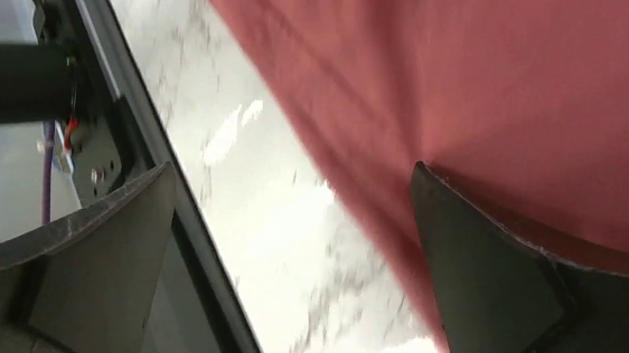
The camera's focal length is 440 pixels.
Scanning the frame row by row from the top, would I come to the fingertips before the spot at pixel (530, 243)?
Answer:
Yes.
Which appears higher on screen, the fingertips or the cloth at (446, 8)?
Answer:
In the photo, the cloth at (446, 8) appears higher than the fingertips.
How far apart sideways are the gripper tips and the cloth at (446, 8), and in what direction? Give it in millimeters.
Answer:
52 millimeters to the right or so.
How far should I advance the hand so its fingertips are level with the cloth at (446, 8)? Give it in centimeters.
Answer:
4.1 centimeters forward.
